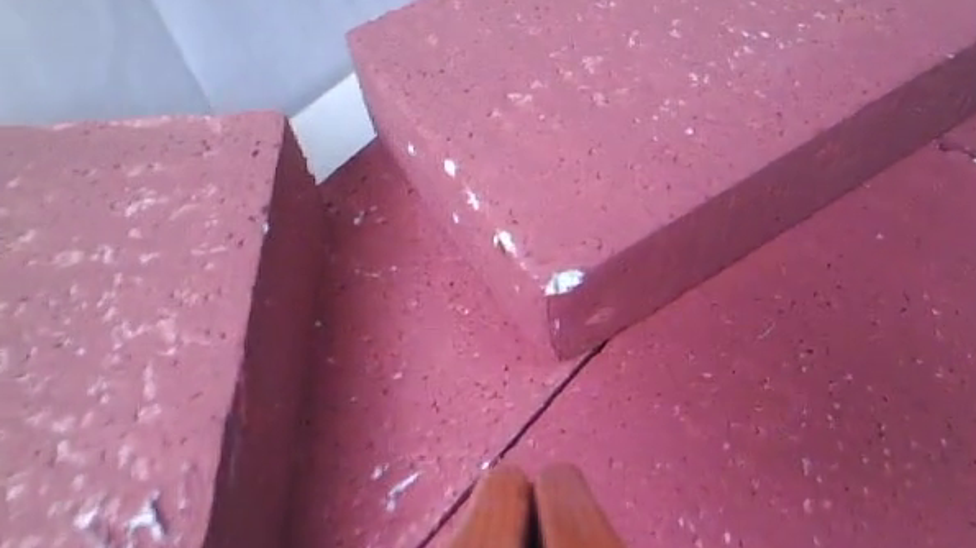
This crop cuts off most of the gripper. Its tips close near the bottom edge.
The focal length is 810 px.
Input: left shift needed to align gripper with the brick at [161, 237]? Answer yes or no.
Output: Yes
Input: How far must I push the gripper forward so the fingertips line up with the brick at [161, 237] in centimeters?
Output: 11.1 centimeters
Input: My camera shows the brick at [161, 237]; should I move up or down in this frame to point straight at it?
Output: Up
